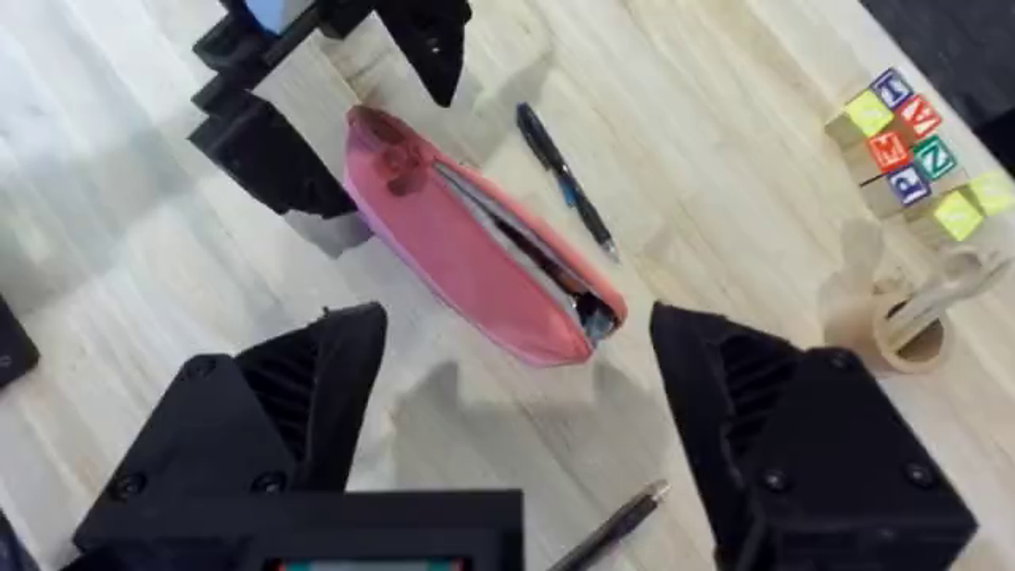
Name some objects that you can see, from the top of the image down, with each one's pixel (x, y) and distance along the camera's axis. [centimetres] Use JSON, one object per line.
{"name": "wooden alphabet block", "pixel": [893, 91], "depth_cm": 46.4}
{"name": "wooden alphabet block", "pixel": [863, 118], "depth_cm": 45.7}
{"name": "wooden alphabet block", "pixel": [922, 119], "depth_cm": 46.2}
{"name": "black pen", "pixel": [530, 126], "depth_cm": 45.6}
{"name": "wooden alphabet block", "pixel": [885, 153], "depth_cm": 45.4}
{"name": "wooden alphabet block", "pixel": [936, 160], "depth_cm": 45.8}
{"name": "wooden alphabet block", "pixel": [887, 195], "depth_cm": 45.8}
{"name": "wooden alphabet block", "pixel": [950, 219], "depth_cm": 44.9}
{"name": "pink pencil case", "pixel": [500, 265], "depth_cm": 37.0}
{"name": "wooden cup", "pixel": [861, 327], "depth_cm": 41.3}
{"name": "black pen", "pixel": [633, 513], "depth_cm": 41.4}

